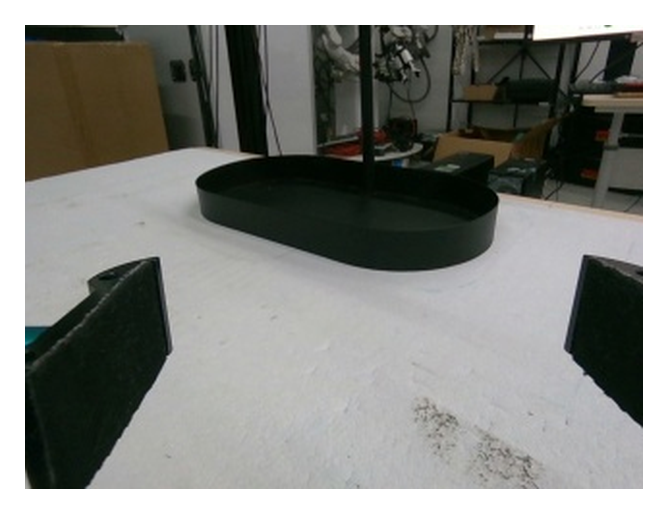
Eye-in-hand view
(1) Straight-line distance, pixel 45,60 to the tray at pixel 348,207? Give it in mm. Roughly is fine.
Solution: 1789
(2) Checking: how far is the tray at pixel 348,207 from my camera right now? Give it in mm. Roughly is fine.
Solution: 407
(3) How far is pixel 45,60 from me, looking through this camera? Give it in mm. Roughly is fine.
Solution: 1587
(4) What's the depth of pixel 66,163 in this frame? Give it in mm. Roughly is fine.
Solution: 1736
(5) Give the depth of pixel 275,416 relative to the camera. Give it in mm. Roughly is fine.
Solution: 175
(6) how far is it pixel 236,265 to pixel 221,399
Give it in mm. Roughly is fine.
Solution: 133
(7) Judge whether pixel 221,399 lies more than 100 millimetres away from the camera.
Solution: yes
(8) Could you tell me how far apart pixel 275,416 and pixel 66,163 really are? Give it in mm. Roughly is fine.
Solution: 1971
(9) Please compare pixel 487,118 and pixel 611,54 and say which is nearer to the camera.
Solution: pixel 611,54
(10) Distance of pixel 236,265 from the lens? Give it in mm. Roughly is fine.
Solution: 304
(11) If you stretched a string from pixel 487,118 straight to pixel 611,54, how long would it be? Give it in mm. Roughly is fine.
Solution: 1477
